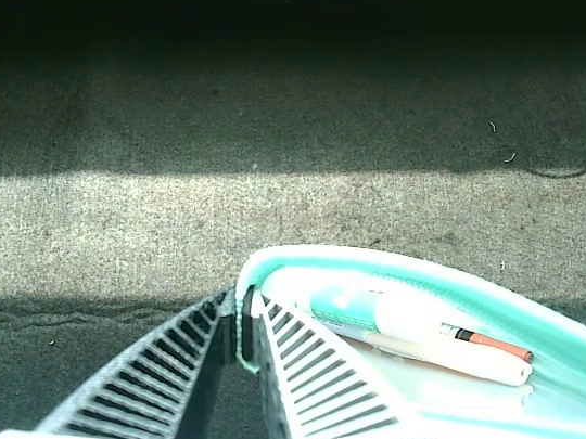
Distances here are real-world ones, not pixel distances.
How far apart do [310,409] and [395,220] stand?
9.18 inches

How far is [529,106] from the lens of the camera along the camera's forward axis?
0.33 metres

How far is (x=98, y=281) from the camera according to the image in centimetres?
30.2

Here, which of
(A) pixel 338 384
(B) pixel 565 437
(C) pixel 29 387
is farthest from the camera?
(C) pixel 29 387

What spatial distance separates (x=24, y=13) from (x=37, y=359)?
0.24 metres

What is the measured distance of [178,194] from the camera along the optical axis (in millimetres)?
317

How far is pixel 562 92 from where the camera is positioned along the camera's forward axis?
33.0 cm

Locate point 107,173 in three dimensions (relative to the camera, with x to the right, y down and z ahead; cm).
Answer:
(-12.1, -3.0, 32.1)

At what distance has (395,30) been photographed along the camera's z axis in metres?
0.34

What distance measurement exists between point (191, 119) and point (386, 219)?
0.14 metres

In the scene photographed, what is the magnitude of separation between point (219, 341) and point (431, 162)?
0.765 feet

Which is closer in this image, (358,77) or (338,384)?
(338,384)

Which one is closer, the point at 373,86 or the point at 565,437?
the point at 565,437

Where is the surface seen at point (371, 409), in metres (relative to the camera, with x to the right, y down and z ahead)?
(0.014, 0.034, 0.087)

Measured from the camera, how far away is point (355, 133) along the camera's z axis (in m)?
0.33

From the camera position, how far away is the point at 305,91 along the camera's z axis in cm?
33.5

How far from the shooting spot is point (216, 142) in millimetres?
326
